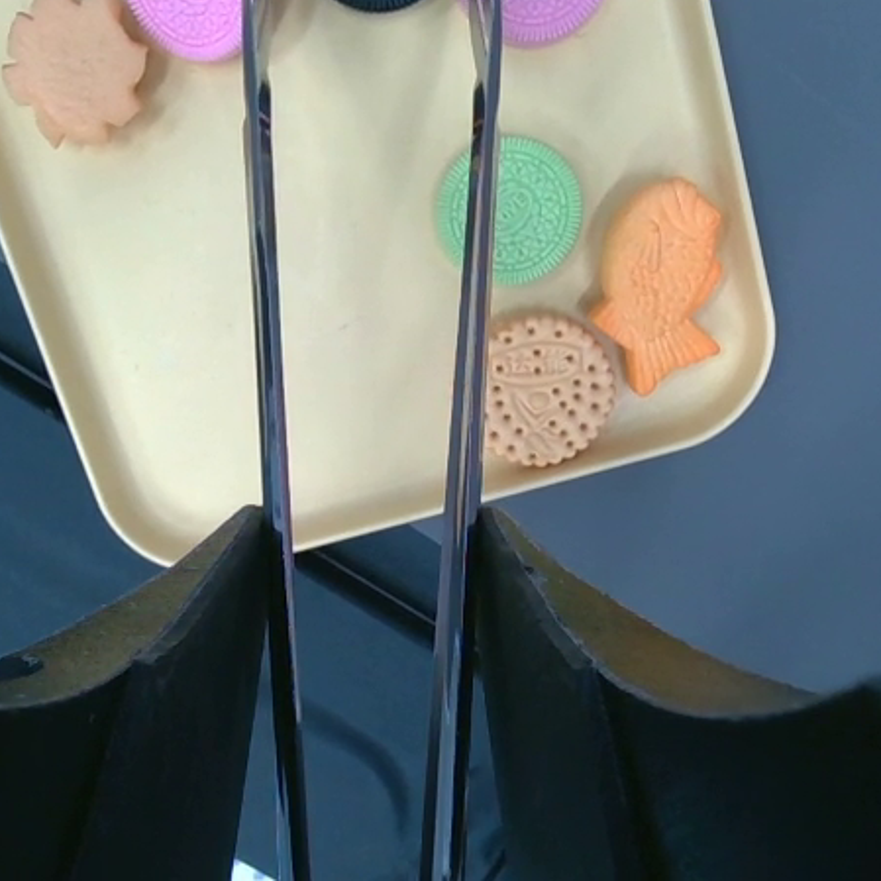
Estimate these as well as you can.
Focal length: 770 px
### Which side border of the image, right or left, has more space between it and the tray located at (122, 234)?
right

### Measuring the gap starting at the gripper and ending at the orange cookie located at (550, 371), which direction would the ruler point, from the camera's view, right or left?
right

